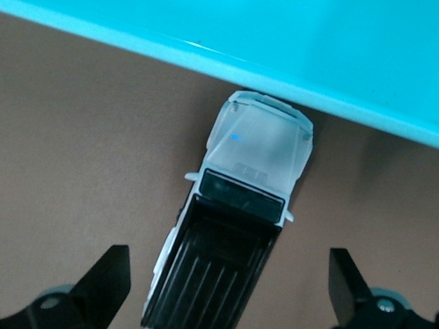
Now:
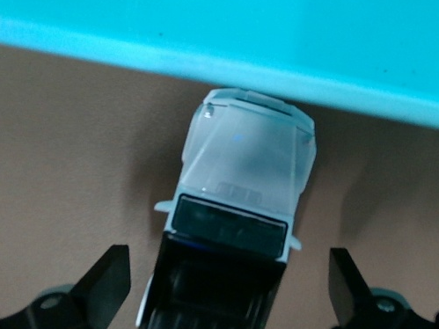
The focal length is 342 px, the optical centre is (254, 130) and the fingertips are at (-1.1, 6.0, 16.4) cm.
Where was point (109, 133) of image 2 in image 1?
[151, 113]
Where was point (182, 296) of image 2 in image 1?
[201, 244]
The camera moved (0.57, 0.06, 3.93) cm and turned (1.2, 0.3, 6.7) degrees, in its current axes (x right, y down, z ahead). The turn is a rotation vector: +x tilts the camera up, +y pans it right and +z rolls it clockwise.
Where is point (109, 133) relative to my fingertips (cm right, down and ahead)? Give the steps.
Same point in image 1: (151, 113)
Lens distortion: small
Corrected for the turn = (151, 113) rotated by (-1.2, -0.3, -6.7) degrees = (148, 132)
Shift in x = 148 - 109 = 39 px
Pixels from centre = 148 - 254 = -106 px
Depth = (focal length * move right - pixels from centre * move ahead) / shift = (342 * 0.57 - (-106) * 3.93) / 39 = (194.94 - (-416.58)) / 39 = 611.52 / 39 = 15.7 cm
Right of the camera = (x - centre x) * depth / focal length = (109 - 254) * 15.7 / 342 = -6.7 cm
Down from the camera = (y - centre y) * depth / focal length = (133 - 130) * 15.7 / 342 = 0.1 cm
From the fingertips = (right, down, depth) - fingertips = (-6.7, 0.1, 15.7) - (-1.1, 6.0, 16.4) = (-5.6, -5.9, -0.7) cm
Is that point where the fingertips would close? no
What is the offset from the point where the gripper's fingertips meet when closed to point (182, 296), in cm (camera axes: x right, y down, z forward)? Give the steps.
Same point in image 1: (201, 244)
Lens distortion: small
Corrected for the turn = (201, 244) rotated by (-1.2, -0.3, -6.7) degrees = (213, 258)
Shift in y = 258 - 296 = -38 px
Pixels from centre = 258 - 130 = 128 px
Depth = (focal length * move down - pixels from centre * move ahead) / shift = (342 * 0.06 - 128 * 3.93) / (-38) = (20.52 - 503.04) / (-38) = -482.52 / (-38) = 12.7 cm
Right of the camera = (x - centre x) * depth / focal length = (182 - 254) * 12.7 / 342 = -2.7 cm
Down from the camera = (y - centre y) * depth / focal length = (296 - 130) * 12.7 / 342 = 6.2 cm
From the fingertips = (right, down, depth) - fingertips = (-2.7, 6.2, 12.7) - (-1.1, 6.0, 16.4) = (-1.6, 0.2, -3.7) cm
Is that point where the fingertips would close? maybe
